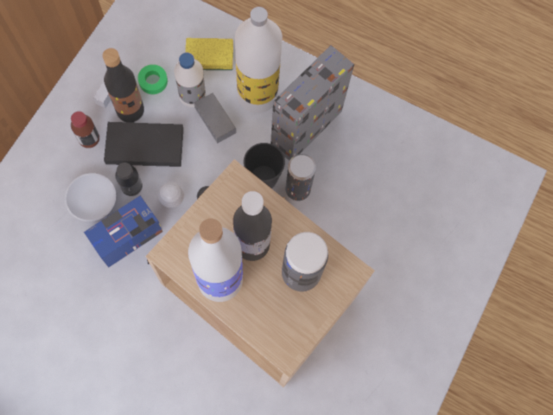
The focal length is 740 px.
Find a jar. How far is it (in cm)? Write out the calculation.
Position in the image: (304, 261)
Opposite edges: (284, 256), (325, 267)
Size in pixels = √((325 - 284)² + (267 - 256)²) = 42 px
Real size ≈ 6.4 cm
Depth = focal length × real size / size in pixels = 740 × 6.4 / 42 = 112.8 cm
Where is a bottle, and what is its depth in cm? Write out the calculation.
Position in the image: (216, 261)
Opposite edges: (192, 267), (240, 251)
Size in pixels = √((240 - 192)² + (267 - 251)²) = 51 px
Real size ≈ 7.2 cm
Depth = focal length × real size / size in pixels = 740 × 7.2 / 51 = 104.5 cm
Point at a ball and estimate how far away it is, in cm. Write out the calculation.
Position in the image: (171, 194)
Opposite edges: (158, 195), (183, 195)
Size in pixels = 183 - 158 = 25 px
Real size ≈ 4.9 cm
Depth = focal length × real size / size in pixels = 740 × 4.9 / 25 = 145.0 cm
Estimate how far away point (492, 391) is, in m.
2.190
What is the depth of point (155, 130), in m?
1.539
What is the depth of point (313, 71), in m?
1.386
